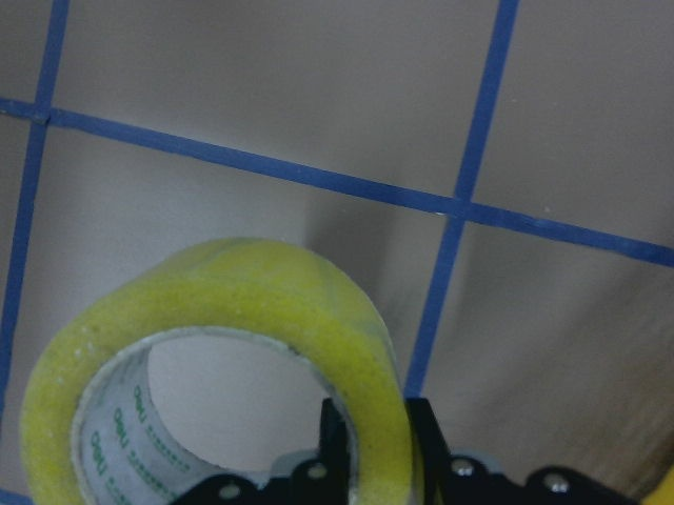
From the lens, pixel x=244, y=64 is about 26.9 centimetres away.
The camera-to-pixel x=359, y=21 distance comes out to 26.1 centimetres.
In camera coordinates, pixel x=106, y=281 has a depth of 28.9 centimetres.
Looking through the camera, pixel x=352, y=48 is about 26.3 centimetres away.
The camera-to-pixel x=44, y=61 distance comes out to 28.0 centimetres.
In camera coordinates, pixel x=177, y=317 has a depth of 12.0 centimetres.
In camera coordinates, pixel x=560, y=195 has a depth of 26.0 centimetres.
